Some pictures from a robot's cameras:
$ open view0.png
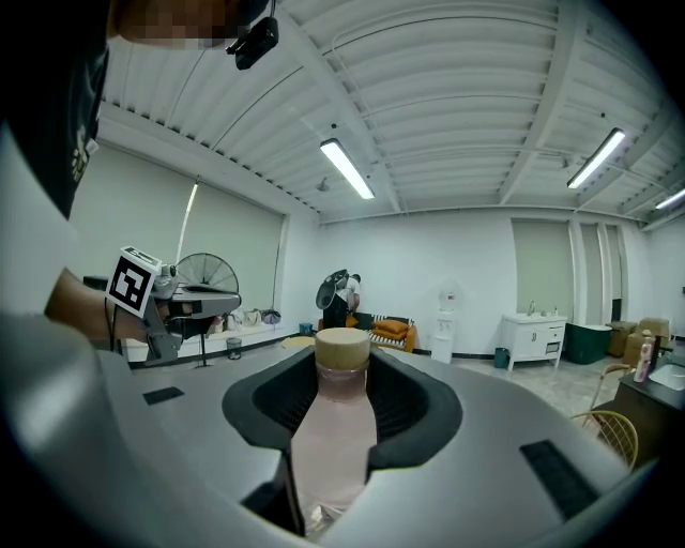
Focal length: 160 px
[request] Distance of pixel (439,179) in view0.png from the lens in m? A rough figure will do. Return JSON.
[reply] {"value_m": 2.2}
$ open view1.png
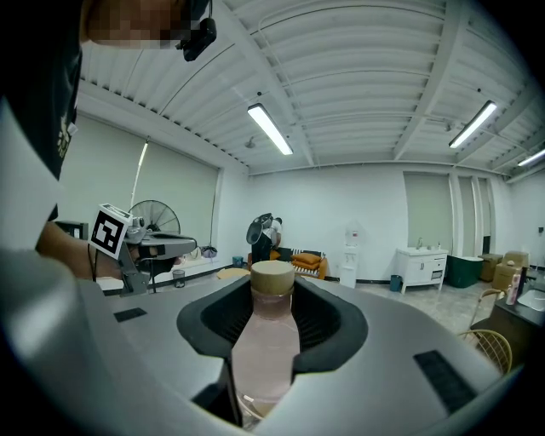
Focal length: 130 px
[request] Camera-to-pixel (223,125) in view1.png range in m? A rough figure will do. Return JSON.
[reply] {"value_m": 2.0}
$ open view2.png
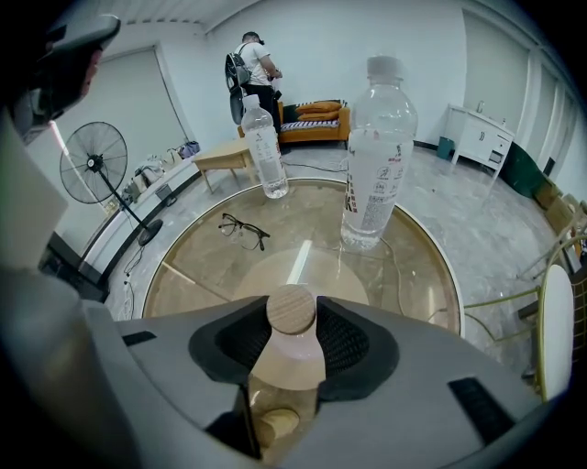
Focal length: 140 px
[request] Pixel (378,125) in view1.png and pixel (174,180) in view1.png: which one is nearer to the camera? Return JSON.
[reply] {"value": "pixel (378,125) in view1.png"}
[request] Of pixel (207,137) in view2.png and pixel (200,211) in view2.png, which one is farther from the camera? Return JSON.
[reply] {"value": "pixel (207,137) in view2.png"}
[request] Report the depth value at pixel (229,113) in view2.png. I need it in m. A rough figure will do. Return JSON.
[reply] {"value_m": 2.3}
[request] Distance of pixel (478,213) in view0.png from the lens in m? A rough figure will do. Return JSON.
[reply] {"value_m": 2.4}
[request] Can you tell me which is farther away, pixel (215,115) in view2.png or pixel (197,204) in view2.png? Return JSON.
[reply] {"value": "pixel (215,115) in view2.png"}
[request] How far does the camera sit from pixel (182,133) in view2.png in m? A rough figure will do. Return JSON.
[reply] {"value_m": 1.8}
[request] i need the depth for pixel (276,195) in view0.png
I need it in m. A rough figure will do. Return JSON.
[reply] {"value_m": 2.8}
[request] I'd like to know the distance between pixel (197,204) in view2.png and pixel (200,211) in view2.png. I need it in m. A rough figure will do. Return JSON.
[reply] {"value_m": 0.2}
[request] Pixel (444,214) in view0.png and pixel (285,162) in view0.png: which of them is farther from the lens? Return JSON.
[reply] {"value": "pixel (444,214) in view0.png"}
